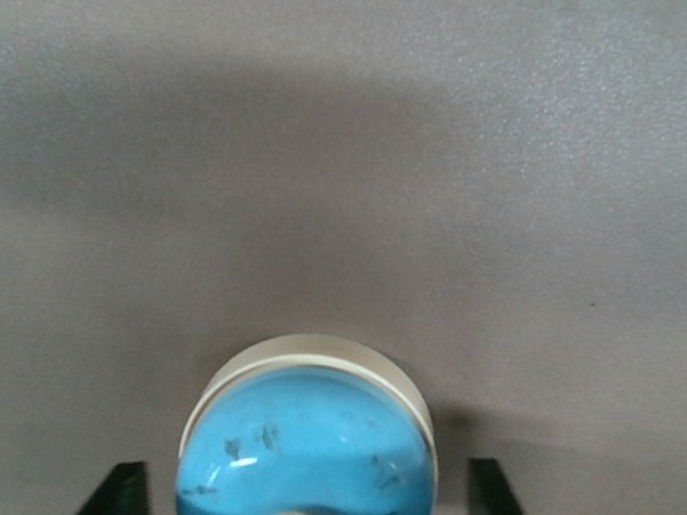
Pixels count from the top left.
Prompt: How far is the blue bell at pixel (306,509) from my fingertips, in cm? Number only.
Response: 4.1

